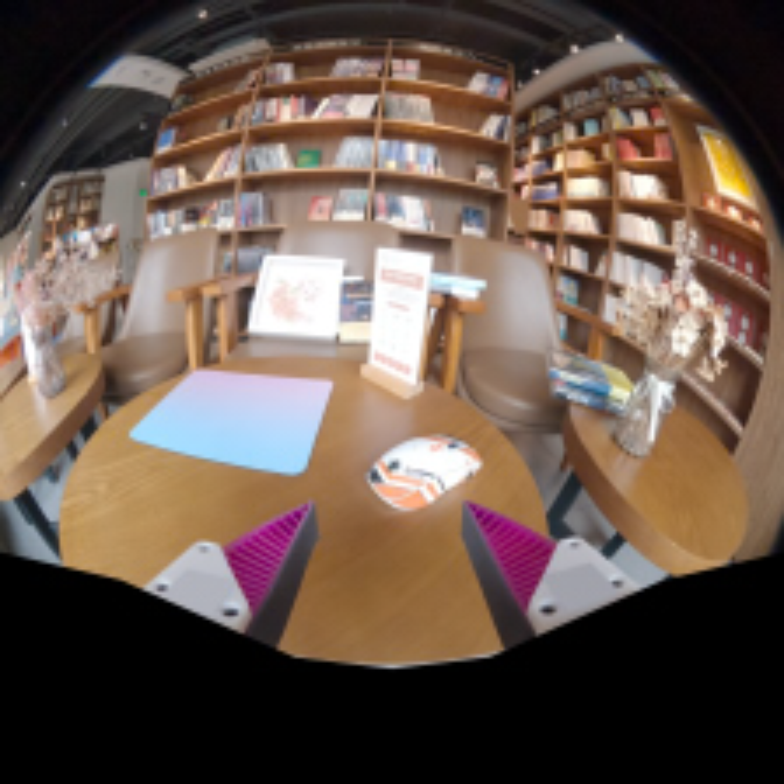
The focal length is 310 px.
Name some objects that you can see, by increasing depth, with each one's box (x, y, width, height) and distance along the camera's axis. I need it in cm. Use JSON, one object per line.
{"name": "round wooden side table", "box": [60, 357, 486, 308], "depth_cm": 20.2}
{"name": "glass vase", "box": [616, 357, 66, 101], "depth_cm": 32.7}
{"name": "blue pink mouse pad", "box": [130, 371, 202, 105], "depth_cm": 35.9}
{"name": "white sign stand", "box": [360, 248, 74, 151], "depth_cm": 45.5}
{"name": "book", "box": [550, 350, 84, 56], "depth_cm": 53.0}
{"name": "brown leather chair", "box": [84, 228, 136, 174], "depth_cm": 78.2}
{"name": "brown leather chair", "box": [452, 238, 112, 196], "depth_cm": 87.2}
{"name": "white framed picture", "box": [248, 256, 95, 84], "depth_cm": 93.6}
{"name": "book", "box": [340, 280, 34, 63], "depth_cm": 94.5}
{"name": "brown leather chair", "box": [228, 220, 171, 140], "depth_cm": 98.8}
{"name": "book", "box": [476, 161, 24, 28], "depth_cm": 154.0}
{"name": "book", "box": [298, 150, 24, 18], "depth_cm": 154.3}
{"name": "book", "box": [462, 206, 24, 32], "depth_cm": 175.0}
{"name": "book", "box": [308, 196, 24, 24], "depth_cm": 175.8}

